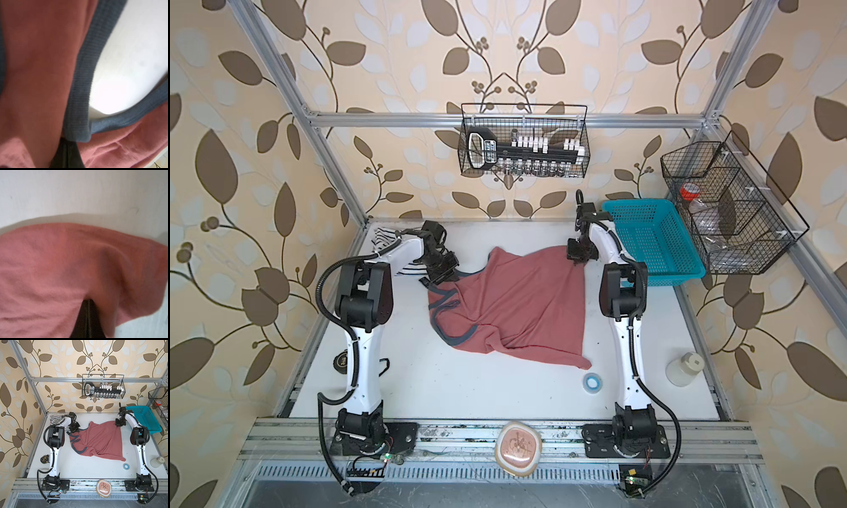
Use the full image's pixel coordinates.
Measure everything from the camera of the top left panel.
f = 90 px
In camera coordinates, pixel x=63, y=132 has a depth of 8 cm.
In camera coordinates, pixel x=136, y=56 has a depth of 8 cm.
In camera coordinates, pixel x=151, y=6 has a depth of 7 cm.
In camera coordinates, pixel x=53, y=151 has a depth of 7 cm.
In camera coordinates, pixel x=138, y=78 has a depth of 9 cm.
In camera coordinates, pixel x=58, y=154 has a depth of 6 cm.
